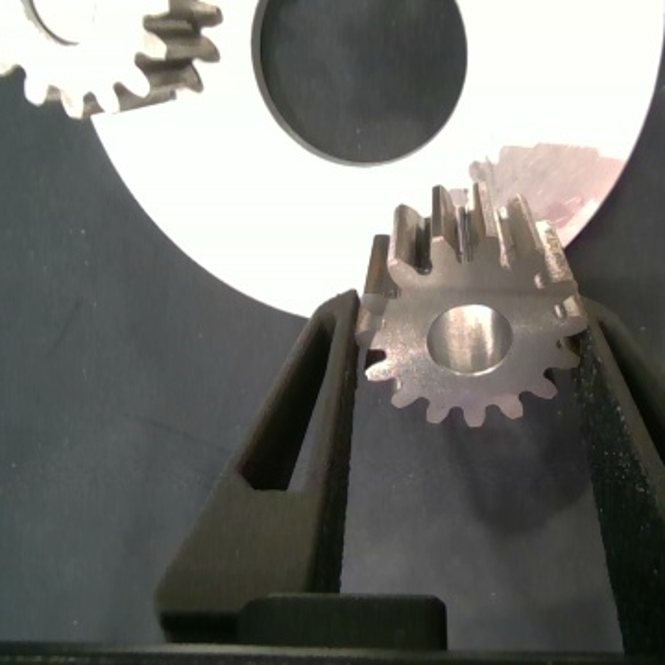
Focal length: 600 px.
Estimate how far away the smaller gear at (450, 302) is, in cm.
10.5
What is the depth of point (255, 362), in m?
0.18
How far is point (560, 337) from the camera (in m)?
0.11
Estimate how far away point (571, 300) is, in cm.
10.7
